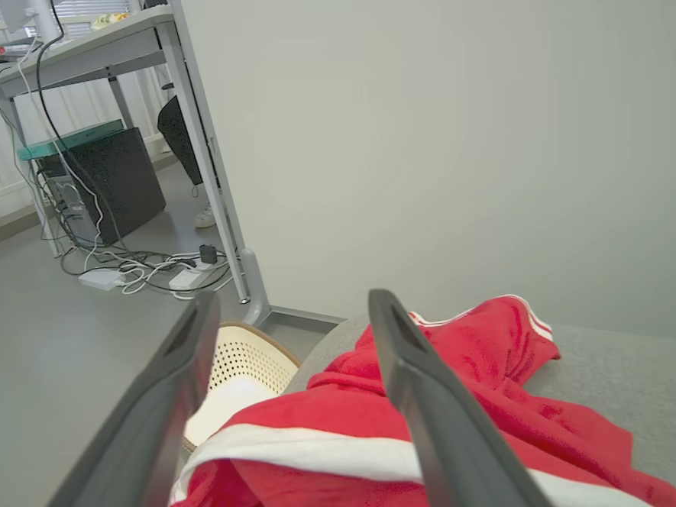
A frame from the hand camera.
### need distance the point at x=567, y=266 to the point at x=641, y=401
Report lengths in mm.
approx. 407 mm

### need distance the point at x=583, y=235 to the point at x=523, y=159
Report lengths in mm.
approx. 154 mm

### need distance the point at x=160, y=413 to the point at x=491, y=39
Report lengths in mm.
approx. 621 mm

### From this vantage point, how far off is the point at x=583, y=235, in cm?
approx. 60.5 cm

